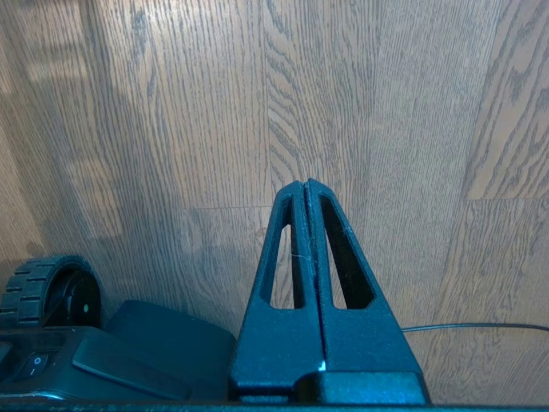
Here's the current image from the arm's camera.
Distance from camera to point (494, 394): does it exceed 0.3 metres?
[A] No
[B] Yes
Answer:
[B] Yes
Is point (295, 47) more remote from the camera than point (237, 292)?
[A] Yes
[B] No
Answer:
[B] No
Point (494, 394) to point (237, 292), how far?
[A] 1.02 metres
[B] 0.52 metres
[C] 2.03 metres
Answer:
[B] 0.52 metres
